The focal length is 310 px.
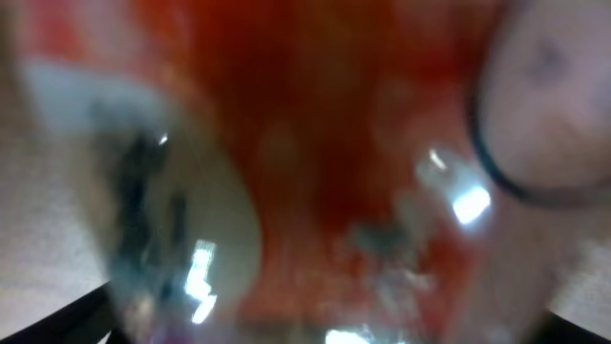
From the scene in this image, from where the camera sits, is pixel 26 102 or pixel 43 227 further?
pixel 43 227

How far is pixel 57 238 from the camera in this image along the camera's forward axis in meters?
0.118

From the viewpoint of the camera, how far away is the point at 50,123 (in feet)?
0.309

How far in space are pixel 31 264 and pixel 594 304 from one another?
0.761 ft

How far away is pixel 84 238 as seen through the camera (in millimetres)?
118

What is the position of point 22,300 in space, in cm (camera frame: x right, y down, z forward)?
(-13.1, 5.9, 14.1)

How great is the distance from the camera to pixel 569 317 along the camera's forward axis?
13.2cm

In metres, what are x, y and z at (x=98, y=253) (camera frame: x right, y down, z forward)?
(-0.083, 0.032, 0.123)

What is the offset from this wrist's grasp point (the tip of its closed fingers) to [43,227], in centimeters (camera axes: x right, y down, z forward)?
(-9.8, -1.3, 2.0)

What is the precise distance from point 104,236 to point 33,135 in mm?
43

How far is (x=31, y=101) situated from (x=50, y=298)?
0.098 meters

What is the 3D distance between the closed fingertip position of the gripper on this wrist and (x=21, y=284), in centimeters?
13.1

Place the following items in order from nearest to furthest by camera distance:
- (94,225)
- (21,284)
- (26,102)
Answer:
(26,102), (94,225), (21,284)

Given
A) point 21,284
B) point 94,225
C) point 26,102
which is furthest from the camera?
point 21,284

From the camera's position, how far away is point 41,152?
98 millimetres

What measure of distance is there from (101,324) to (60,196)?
0.205 feet

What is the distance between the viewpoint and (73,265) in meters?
0.126

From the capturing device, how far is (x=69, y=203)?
0.356ft

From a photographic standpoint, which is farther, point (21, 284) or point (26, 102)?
point (21, 284)

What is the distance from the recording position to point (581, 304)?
0.414ft

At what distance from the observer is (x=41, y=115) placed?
94 millimetres

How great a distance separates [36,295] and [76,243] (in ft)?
0.154

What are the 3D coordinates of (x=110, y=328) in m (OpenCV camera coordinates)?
(-0.045, 0.036, 0.070)
